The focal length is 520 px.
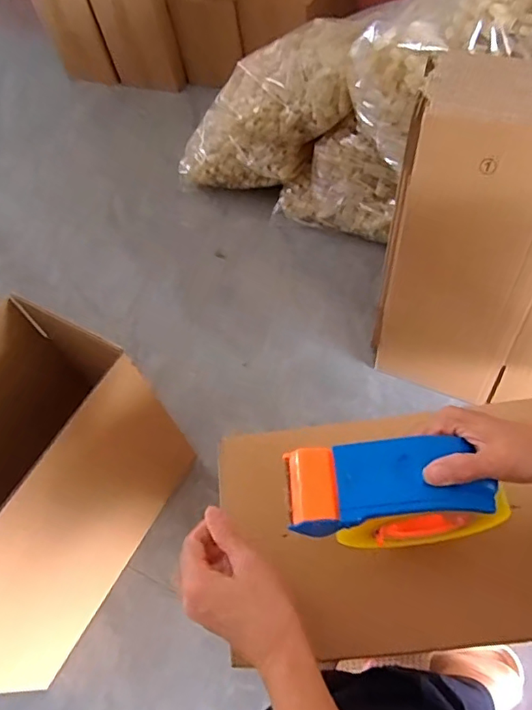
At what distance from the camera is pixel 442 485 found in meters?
0.358

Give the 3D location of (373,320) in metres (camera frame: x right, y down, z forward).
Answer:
(0.211, -0.068, 1.013)

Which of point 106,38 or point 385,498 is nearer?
point 385,498

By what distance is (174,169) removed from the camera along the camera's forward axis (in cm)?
134.8

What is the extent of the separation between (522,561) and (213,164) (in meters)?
0.996

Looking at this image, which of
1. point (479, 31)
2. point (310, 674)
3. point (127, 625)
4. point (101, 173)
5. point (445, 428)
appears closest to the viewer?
point (310, 674)

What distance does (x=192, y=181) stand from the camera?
1242mm

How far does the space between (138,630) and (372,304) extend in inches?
27.87

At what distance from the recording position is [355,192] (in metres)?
1.037

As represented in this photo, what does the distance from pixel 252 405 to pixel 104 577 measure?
38.2 cm

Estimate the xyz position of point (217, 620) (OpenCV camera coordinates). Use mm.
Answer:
(-35, 192, 372)

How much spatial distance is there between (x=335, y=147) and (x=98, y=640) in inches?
36.78

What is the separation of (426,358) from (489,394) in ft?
0.370

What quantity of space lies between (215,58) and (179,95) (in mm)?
141

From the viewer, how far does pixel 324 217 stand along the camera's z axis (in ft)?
3.615

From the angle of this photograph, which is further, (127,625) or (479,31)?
(127,625)

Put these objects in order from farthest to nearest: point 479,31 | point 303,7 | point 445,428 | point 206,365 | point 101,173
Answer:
1. point 101,173
2. point 303,7
3. point 206,365
4. point 479,31
5. point 445,428

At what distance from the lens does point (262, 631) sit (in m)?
0.356

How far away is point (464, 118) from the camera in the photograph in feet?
2.043

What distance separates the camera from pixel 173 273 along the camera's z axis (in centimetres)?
117.4

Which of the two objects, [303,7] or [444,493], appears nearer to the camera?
[444,493]

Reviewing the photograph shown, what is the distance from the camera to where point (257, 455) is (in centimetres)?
51.8

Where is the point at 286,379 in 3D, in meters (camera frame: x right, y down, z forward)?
(0.040, 0.048, 0.984)
